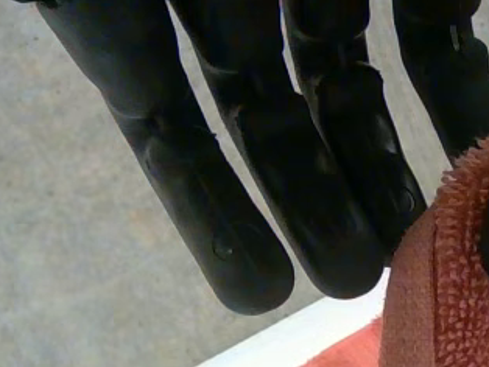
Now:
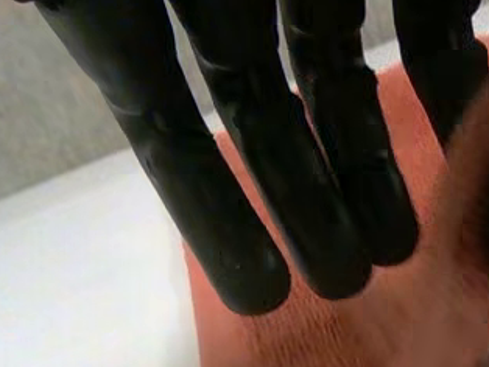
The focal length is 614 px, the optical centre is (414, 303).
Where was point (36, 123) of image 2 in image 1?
[168, 328]
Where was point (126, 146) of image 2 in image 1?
[244, 338]
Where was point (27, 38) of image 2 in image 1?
[162, 258]
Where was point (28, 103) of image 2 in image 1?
[162, 311]
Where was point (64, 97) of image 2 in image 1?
[192, 302]
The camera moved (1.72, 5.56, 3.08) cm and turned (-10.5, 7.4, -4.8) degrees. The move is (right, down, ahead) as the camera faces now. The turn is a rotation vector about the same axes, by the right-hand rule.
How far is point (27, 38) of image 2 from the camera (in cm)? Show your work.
Match in image 1: (162, 258)
Lens distortion: too large to triangulate
Depth ≈ 54.0 cm
